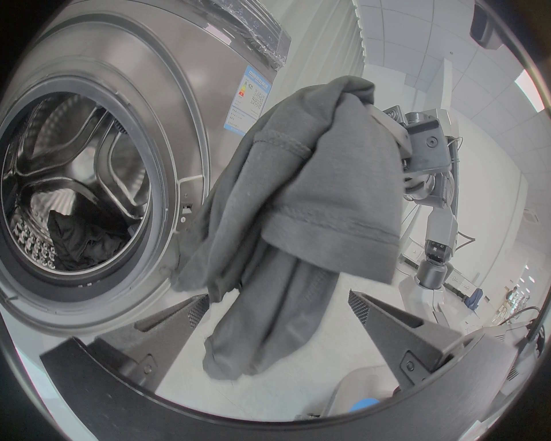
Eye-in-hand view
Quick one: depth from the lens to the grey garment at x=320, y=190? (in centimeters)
5.9 centimeters
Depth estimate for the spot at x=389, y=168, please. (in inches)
2.3 inches
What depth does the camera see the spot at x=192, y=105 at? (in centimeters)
14.6 centimeters
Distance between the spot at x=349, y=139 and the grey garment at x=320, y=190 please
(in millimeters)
29 millimeters
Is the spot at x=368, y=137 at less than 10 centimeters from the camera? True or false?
True
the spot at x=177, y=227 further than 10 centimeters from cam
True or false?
True
